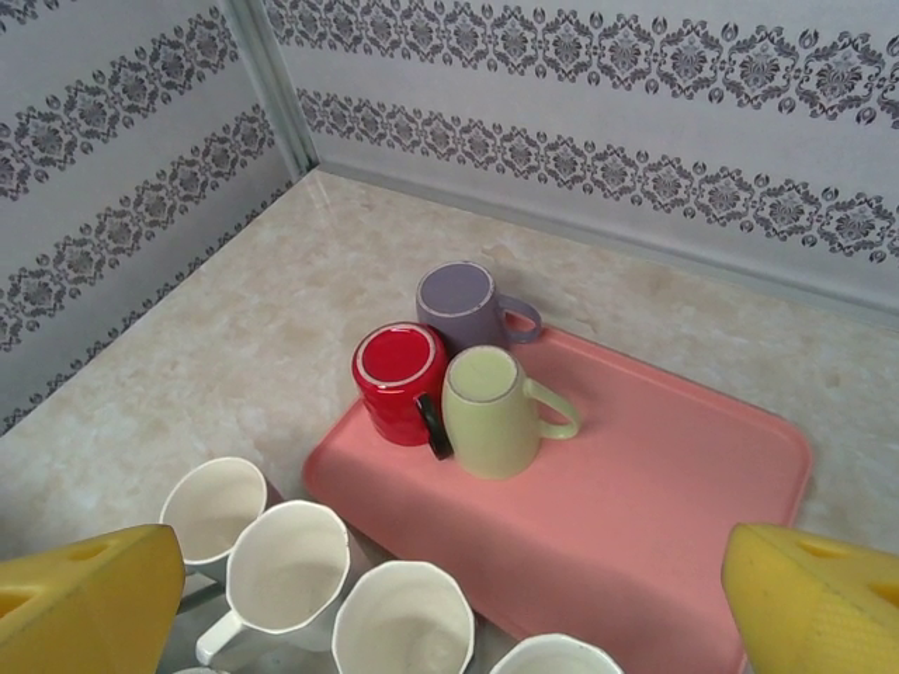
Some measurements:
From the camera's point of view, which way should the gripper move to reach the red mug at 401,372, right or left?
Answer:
left
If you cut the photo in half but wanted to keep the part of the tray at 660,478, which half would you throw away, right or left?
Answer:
left
